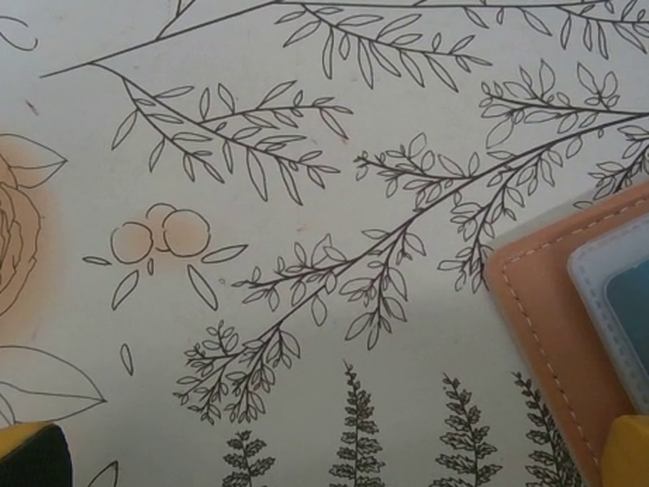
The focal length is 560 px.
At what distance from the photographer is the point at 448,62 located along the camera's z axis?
0.352 feet

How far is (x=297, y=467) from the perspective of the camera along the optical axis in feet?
0.33

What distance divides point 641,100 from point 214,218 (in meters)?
0.08

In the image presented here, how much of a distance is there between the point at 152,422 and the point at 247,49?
73mm

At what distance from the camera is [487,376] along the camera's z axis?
10.1 cm

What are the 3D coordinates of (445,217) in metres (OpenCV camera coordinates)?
(0.023, -0.005, 0.104)

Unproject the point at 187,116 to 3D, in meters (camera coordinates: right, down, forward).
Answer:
(-0.027, -0.025, 0.108)

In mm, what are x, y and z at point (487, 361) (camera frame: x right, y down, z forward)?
(30, 21, 101)

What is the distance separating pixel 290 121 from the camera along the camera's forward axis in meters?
0.11

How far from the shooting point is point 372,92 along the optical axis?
0.11 metres

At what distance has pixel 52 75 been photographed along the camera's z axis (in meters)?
0.11

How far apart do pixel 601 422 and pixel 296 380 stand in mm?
54

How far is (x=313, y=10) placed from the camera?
10.9 cm

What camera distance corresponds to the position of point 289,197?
10.5 cm

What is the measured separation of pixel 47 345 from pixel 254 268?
0.137ft

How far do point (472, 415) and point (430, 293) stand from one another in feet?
0.08

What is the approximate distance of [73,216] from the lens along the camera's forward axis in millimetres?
106

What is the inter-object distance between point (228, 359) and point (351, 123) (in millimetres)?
50
